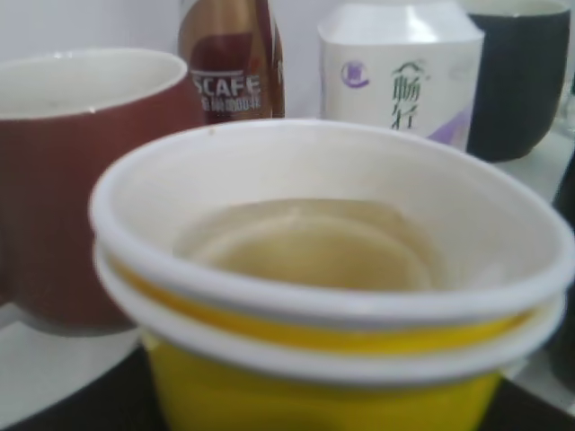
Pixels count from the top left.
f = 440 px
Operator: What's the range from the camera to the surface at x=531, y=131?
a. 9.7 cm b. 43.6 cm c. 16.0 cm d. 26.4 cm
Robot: d. 26.4 cm
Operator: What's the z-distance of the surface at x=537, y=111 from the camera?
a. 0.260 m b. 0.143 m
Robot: a. 0.260 m
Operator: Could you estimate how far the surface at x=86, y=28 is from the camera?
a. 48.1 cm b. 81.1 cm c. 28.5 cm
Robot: c. 28.5 cm
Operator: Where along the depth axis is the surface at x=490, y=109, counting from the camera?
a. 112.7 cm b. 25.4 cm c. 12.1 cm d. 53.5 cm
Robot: b. 25.4 cm
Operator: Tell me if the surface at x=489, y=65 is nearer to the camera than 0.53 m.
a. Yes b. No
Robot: a. Yes
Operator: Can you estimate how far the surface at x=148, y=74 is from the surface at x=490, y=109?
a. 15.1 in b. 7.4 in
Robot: b. 7.4 in
